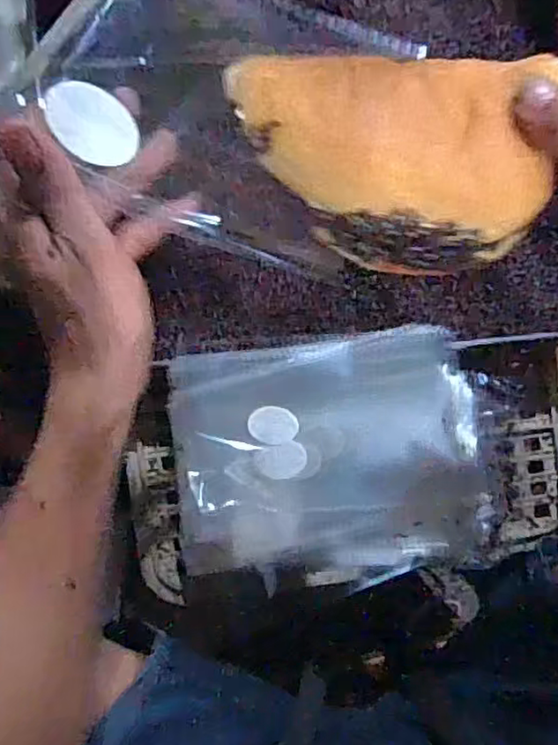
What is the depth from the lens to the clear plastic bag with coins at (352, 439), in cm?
49.6
